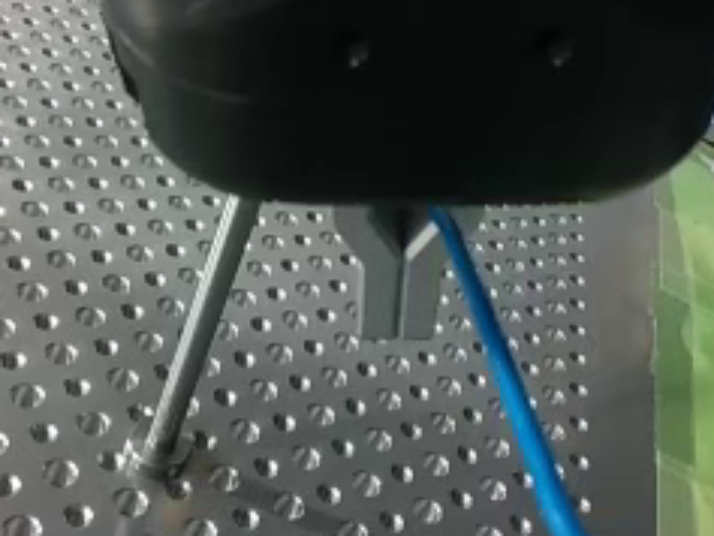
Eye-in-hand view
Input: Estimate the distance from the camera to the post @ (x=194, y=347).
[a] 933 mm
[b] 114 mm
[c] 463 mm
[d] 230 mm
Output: d
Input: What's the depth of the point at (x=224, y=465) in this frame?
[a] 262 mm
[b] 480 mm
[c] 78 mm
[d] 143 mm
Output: a
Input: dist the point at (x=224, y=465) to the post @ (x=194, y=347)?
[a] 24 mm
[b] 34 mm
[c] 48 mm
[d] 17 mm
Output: c
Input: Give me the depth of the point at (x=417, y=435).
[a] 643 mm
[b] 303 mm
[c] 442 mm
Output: b
